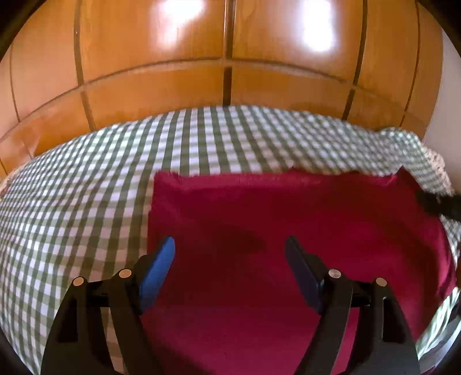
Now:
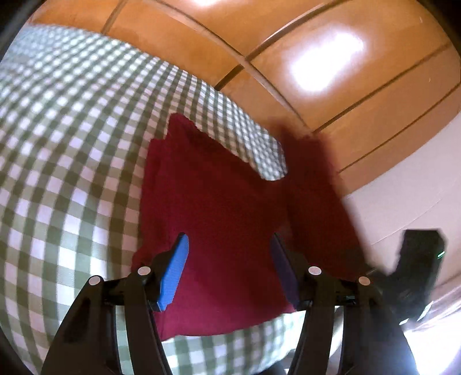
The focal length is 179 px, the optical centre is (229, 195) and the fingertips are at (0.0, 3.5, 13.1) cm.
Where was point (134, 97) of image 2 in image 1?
[129, 173]
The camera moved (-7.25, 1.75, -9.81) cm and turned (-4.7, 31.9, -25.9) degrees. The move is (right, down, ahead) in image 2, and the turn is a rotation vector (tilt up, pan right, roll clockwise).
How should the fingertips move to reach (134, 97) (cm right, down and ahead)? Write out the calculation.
In image 1: (129, 173)
Lens distortion: significant, but it mostly cancels in the depth
Corrected for the turn = (129, 173) rotated by (4.7, -31.9, 25.9) degrees = (-46, 27)
Parallax in x = -46 - 134 = -180 px
Pixels from centre = -46 - 229 = -275 px
Depth = (focal length * move right - pixels from centre * move ahead) / parallax = (179 * (-7.25) - (-275) * (-9.81)) / (-180) = (-1297.75 - 2697.75) / (-180) = -3995.5 / (-180) = 22.2 cm
Right of the camera ≈ -15.1 cm
Down from the camera ≈ -15.3 cm
Offset = (right, down, depth) - fingertips = (-15.1, -15.3, 22.2) - (0.0, 3.5, 13.1) = (-15.1, -18.8, 9.1) cm
Is that point where the fingertips would close? no
